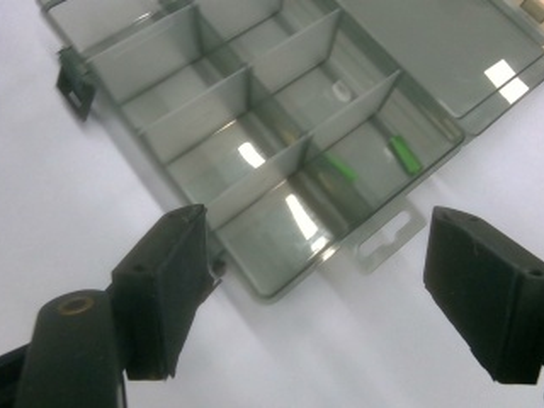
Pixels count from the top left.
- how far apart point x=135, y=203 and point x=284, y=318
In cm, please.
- Around 10.3 cm, point to point.
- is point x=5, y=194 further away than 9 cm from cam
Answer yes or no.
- yes
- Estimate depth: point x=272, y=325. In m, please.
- Roughly 0.190 m.
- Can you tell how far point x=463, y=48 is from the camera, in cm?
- Roughly 23.9 cm.
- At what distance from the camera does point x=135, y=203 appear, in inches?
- 8.1 in from the camera.
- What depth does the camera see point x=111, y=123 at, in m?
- 0.218 m from the camera.
